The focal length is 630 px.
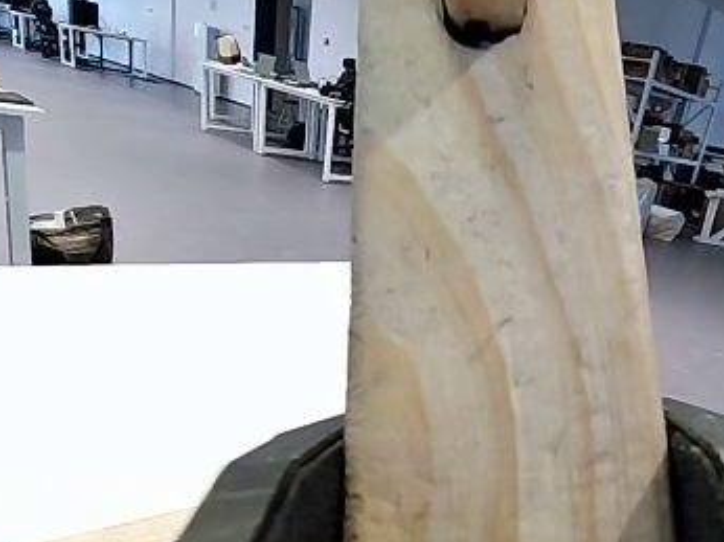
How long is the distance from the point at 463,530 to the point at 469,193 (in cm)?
4.2

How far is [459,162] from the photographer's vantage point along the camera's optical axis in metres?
0.08

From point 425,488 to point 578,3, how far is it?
2.69 inches

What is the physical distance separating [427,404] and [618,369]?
0.078 ft

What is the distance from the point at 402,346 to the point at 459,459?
16 mm

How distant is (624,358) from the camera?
7.3 cm

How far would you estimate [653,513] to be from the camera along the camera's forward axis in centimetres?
6.5

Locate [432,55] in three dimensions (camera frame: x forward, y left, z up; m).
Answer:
(0.088, -0.010, 0.027)

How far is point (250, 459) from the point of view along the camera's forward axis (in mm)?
75

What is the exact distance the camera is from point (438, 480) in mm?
72

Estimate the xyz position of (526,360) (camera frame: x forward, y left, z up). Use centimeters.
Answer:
(7.5, -2.0, -1.1)

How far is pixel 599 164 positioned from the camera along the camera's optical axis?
0.270 ft

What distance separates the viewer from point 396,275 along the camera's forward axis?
0.267 ft

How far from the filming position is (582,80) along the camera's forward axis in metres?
0.09

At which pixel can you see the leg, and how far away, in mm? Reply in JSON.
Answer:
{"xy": [505, 381], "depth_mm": 74}
